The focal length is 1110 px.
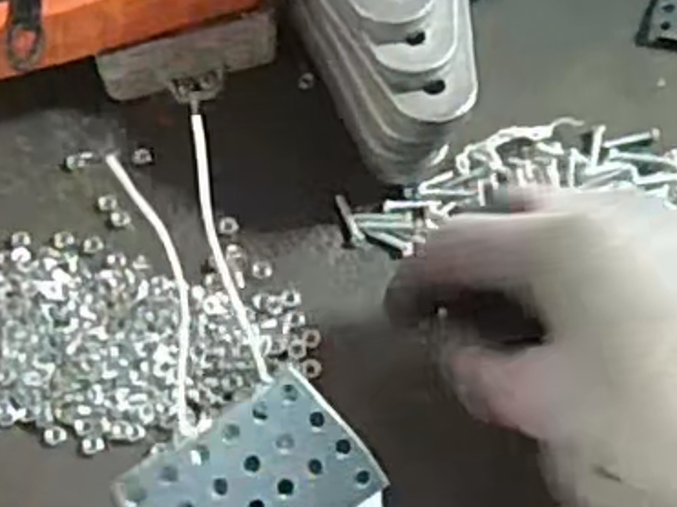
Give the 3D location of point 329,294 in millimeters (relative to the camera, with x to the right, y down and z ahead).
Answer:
(-4, 15, 421)

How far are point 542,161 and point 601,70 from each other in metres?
0.062

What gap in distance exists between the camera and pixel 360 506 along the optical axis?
1.030ft

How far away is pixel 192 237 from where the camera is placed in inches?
16.95

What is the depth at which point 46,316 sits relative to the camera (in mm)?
410

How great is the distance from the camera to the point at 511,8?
0.480 m

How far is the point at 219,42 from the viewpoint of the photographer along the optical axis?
44.8 cm

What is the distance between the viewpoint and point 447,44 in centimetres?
38.1

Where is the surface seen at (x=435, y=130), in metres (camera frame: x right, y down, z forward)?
(0.033, -0.043, 0.388)

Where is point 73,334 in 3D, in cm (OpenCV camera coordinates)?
(-9.8, 3.0, 40.6)

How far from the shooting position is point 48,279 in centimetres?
41.9

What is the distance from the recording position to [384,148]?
1.314 feet

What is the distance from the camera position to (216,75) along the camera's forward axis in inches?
18.12
